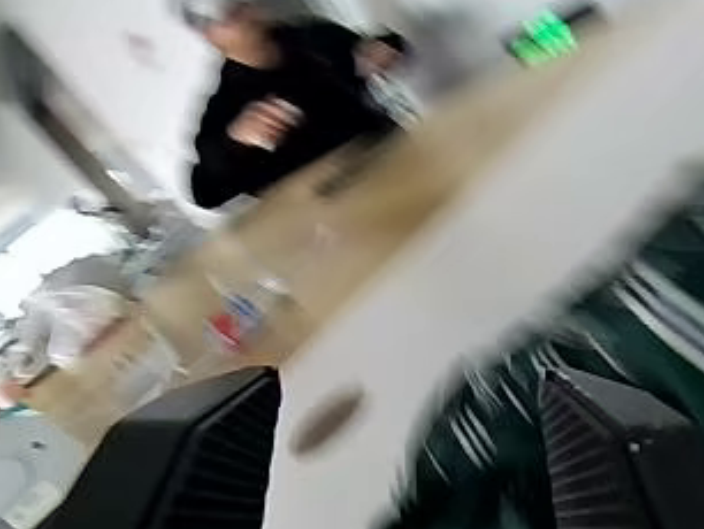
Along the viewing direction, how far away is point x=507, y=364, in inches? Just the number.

9.2

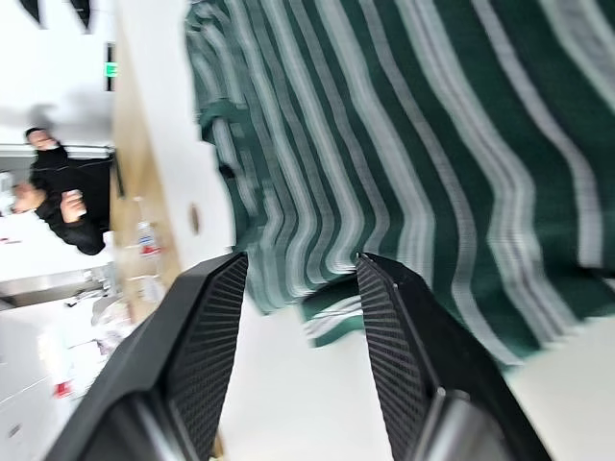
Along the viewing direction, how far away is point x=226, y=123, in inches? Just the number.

10.3

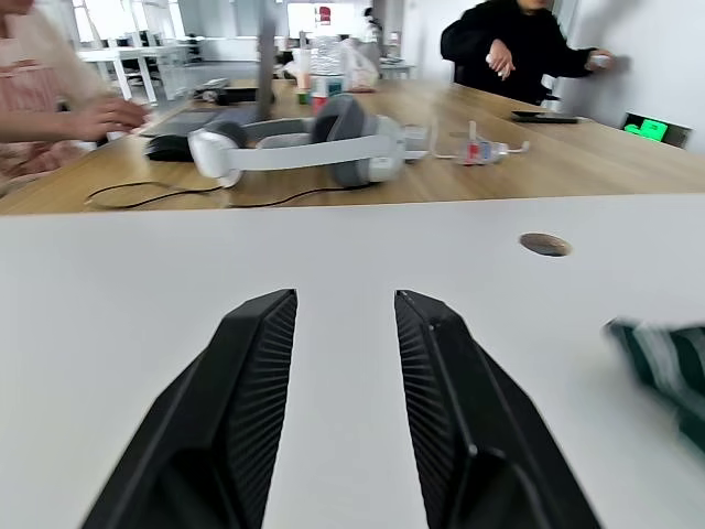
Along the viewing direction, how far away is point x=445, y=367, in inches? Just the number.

2.4

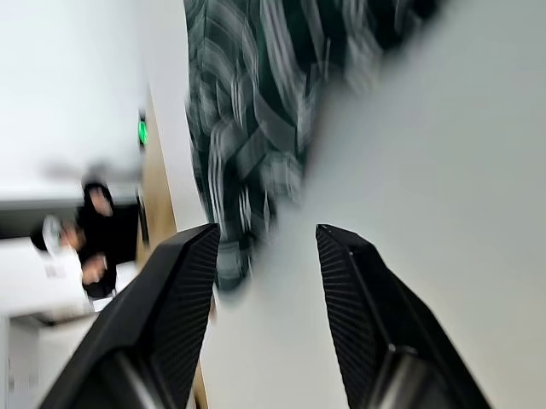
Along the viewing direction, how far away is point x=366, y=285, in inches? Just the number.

2.4

